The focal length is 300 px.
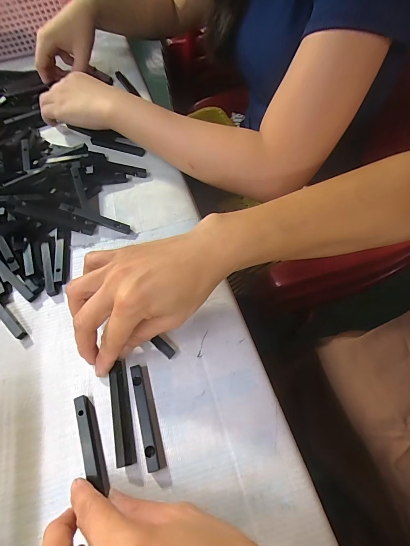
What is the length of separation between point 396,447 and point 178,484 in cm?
26.6

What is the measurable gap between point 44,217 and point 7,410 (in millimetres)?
181

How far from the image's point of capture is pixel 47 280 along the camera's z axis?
0.29 meters

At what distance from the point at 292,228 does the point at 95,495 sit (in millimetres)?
220

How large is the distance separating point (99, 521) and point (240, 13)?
56.7 centimetres

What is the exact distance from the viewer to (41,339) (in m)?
0.27

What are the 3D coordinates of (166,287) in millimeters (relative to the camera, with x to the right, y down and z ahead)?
(-27, 10, 210)

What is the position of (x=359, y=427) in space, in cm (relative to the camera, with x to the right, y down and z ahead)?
(18.0, 18.0, 35.3)

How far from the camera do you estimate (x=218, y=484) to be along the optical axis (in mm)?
212

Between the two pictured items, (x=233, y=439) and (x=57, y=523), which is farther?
(x=233, y=439)

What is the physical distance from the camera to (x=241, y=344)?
263mm

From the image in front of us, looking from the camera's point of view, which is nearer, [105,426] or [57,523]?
[57,523]

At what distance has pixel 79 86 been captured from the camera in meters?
0.35

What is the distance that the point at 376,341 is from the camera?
37.3 cm

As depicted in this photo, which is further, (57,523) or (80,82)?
(80,82)

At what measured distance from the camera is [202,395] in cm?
24.2

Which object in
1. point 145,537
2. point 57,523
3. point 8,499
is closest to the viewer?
point 145,537

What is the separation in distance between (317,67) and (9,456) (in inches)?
16.07

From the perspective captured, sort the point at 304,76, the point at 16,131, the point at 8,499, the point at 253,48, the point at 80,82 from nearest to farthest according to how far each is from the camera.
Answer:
1. the point at 8,499
2. the point at 304,76
3. the point at 80,82
4. the point at 16,131
5. the point at 253,48

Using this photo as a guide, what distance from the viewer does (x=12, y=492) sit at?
212 mm

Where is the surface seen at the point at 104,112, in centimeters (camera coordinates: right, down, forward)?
(-11.1, -17.9, 33.6)

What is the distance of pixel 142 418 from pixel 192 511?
0.08 m

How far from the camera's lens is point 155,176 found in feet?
1.22
